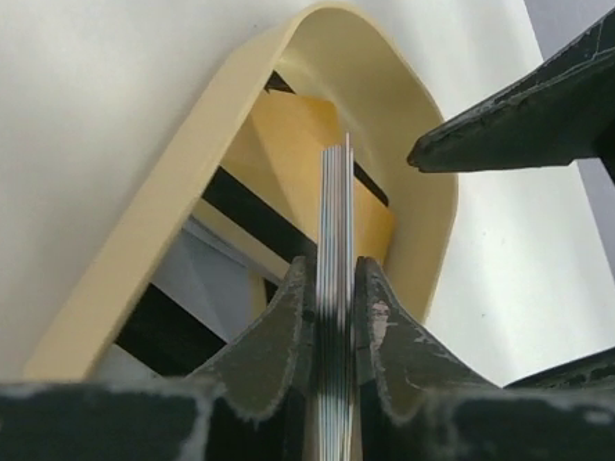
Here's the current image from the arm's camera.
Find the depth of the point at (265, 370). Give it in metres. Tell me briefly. Relative to the camera, the point at (265, 370) sits at a depth of 0.082 metres.
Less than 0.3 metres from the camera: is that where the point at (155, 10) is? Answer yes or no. Yes
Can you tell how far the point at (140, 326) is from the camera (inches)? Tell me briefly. In camera coordinates, the point at (140, 326) has a depth of 6.5 inches.
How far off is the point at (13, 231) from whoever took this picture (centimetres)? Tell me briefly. From where the picture was taken, the point at (13, 231) is about 15.9 centimetres away.
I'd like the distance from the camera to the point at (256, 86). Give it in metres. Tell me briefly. The point at (256, 86) lies at roughly 0.175 metres from the camera.
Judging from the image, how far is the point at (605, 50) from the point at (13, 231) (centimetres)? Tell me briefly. From the point at (605, 50) to the point at (13, 231) it is 16.7 centimetres.
